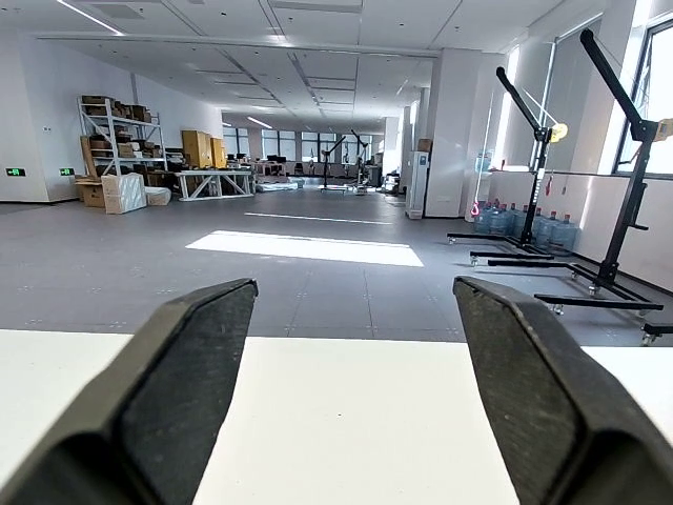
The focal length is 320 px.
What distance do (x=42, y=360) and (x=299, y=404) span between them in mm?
284

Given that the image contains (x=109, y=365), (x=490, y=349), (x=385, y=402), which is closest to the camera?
(x=109, y=365)

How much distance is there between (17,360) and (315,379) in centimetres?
31.6

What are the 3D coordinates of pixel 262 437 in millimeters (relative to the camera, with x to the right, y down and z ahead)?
(-70, 136, 258)

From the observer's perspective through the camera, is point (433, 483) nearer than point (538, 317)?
No

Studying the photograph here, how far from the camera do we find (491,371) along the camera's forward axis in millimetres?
79

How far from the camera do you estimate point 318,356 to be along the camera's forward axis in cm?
36.5

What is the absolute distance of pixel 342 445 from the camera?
0.25 m

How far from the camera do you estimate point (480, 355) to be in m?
0.09

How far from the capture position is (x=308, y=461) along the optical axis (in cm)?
23.9

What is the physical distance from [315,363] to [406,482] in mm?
154

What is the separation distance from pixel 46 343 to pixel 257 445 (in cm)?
30.3

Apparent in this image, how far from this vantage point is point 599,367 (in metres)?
0.06

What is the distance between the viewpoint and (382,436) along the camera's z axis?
264mm

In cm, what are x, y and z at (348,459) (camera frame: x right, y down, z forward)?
(-0.1, 14.5, 24.2)

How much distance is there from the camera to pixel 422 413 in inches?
11.40

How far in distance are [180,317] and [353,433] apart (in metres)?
0.24

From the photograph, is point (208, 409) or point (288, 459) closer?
point (208, 409)

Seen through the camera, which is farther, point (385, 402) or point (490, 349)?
point (385, 402)

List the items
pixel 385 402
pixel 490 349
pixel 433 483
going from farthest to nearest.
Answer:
pixel 385 402, pixel 433 483, pixel 490 349

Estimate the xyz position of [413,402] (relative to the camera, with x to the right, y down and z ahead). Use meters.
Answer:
(0.061, 0.127, 0.303)

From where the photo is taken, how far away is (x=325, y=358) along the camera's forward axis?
1.193 feet

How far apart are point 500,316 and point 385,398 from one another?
0.26 meters
